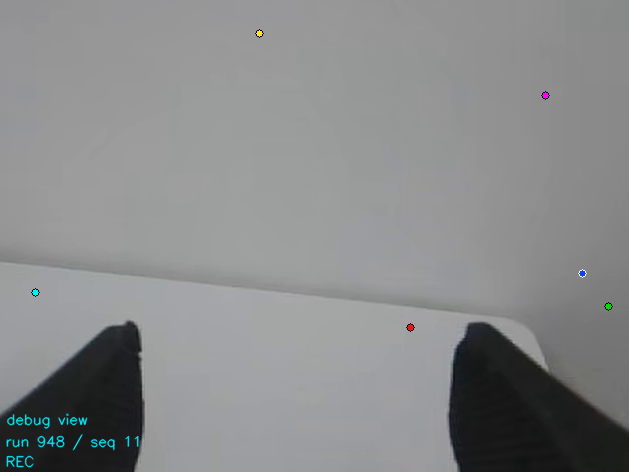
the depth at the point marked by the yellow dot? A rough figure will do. 601 millimetres
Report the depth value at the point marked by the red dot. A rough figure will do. 689 millimetres
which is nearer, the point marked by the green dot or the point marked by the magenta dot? The point marked by the magenta dot
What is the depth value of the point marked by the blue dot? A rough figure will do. 712 millimetres
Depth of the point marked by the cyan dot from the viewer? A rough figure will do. 673 millimetres
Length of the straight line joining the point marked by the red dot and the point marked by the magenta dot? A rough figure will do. 262 millimetres
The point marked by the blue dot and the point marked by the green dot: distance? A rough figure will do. 52 millimetres
